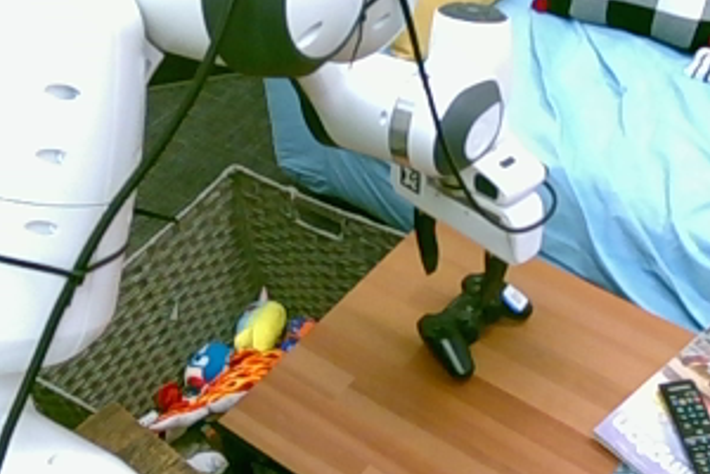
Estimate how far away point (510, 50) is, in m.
0.89
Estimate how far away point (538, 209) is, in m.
0.96
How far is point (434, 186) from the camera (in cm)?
102.3
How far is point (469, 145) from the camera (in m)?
0.84
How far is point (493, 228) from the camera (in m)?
0.98
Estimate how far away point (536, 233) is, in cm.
96.9
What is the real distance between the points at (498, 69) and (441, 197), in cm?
18.4
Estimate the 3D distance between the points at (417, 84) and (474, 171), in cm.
13.5
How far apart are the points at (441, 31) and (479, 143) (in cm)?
10.9
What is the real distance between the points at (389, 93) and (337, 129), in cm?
6.4
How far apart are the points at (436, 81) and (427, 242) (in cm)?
29.6
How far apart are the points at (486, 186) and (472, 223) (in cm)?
7.7
